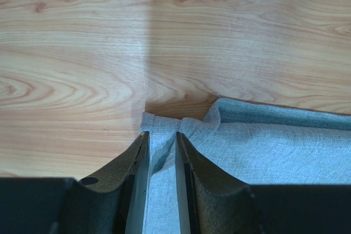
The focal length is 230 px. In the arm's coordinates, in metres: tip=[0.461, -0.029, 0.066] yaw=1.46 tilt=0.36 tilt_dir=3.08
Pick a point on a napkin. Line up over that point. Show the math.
Napkin: at (279, 149)
Going straight down, the gripper lands at: (164, 101)
Offset right in the image ~ 0.100 m
Offset up in the image ~ -0.037 m
Image right, in the arm's axes = (cos(yaw), sin(yaw)) = (cos(1.46), sin(1.46)) = (0.111, 0.994)
Image up, in the arm's axes = (-sin(yaw), cos(yaw)) = (-0.994, 0.111)
Move = offset right * image right + offset up * image up = 0.100 * (0.111, 0.994) + (-0.037) * (-0.994, 0.111) = (0.048, 0.095) m
Goal = tip + move = (0.461, -0.029) + (0.048, 0.095) = (0.509, 0.066) m
Length of the move = sqrt(0.048**2 + 0.095**2) = 0.106 m
Lined up to begin with (within 0.02 m)? 0.106 >= 0.02, so no
